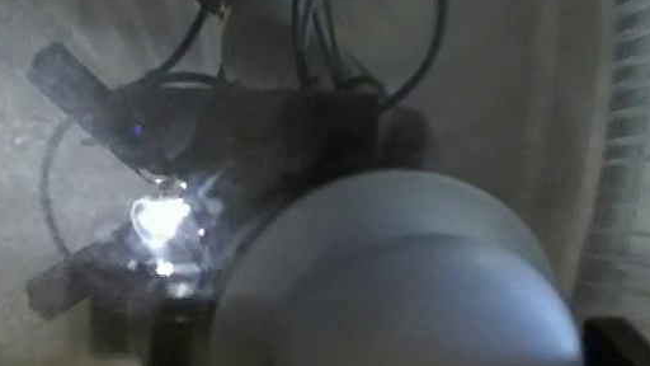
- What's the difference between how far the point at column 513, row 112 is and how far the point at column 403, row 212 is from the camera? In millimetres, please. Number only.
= 49
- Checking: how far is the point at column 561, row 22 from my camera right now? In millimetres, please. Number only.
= 202
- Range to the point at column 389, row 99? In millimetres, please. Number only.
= 199
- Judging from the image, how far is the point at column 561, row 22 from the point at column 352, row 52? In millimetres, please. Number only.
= 44
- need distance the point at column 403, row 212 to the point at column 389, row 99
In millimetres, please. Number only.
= 49
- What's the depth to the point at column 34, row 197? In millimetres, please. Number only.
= 188
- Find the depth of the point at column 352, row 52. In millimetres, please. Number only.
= 196
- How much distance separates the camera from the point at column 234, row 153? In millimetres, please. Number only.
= 194
